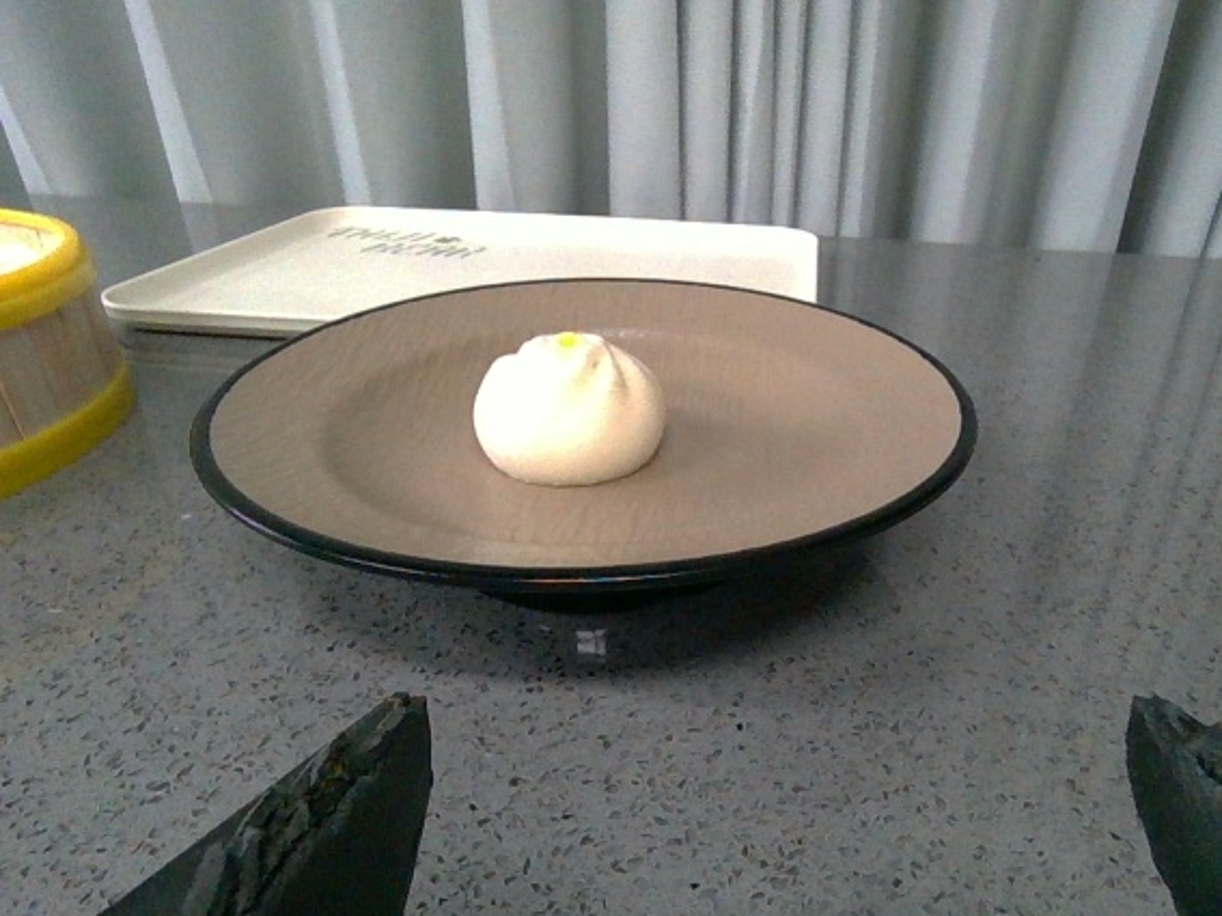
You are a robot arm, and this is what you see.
Query: I need the width of the white pleated bun. (Unit: mm)
Result: 58 millimetres or so.
Query: Which one's further back, the beige plate or the white pleated bun?
Result: The beige plate, I'd say.
Query: depth of the cream tray
(Unit: mm)
Result: 573 millimetres, roughly.
